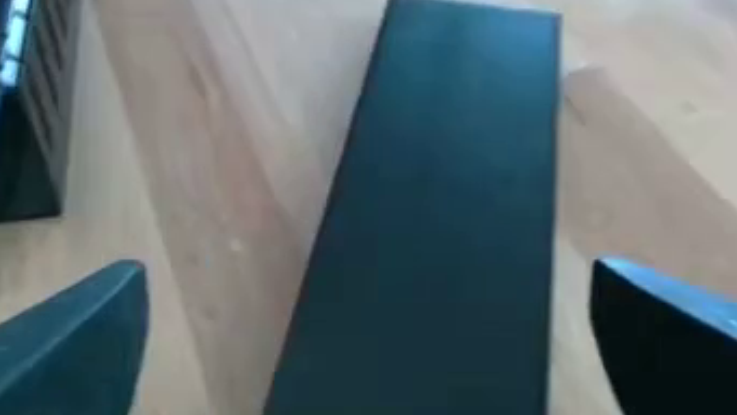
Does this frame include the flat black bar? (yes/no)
Yes
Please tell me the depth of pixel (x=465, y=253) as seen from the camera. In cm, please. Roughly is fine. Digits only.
15
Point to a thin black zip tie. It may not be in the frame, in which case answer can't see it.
can't see it
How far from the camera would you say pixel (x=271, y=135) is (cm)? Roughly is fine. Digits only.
18
